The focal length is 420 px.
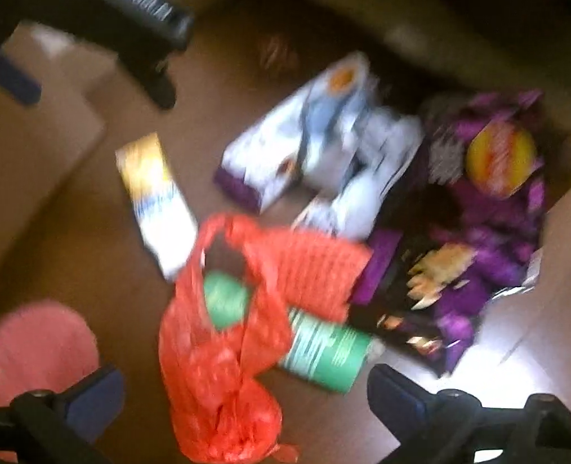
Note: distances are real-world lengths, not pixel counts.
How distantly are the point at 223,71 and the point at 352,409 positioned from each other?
401 millimetres

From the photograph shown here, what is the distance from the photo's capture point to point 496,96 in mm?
301

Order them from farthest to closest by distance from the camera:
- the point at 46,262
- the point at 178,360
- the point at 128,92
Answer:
1. the point at 128,92
2. the point at 46,262
3. the point at 178,360

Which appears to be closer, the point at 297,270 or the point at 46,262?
the point at 297,270

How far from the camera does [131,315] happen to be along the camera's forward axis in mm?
381

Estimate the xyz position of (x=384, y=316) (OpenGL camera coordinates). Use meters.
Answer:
(0.078, -0.065, -0.318)

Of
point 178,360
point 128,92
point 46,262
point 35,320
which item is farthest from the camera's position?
point 128,92

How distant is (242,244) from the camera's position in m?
0.310

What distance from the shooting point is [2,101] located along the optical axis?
0.307m

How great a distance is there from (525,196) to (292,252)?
196mm

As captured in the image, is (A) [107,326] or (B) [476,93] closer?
(B) [476,93]

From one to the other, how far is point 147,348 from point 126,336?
2.6 cm

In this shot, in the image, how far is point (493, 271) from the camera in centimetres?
31.0

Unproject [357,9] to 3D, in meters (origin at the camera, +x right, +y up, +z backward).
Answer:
(0.074, 0.220, -0.367)

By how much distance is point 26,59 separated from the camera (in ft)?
1.004

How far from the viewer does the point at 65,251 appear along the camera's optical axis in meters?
0.413

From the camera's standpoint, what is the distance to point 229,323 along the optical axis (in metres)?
0.326

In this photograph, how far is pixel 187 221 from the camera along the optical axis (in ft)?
1.260

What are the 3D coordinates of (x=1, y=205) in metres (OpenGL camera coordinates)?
(-0.299, 0.036, -0.373)

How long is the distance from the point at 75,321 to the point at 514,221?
0.415 meters

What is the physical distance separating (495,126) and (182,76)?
0.366 metres

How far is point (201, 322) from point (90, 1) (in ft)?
0.800

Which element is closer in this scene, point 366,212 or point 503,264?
point 503,264
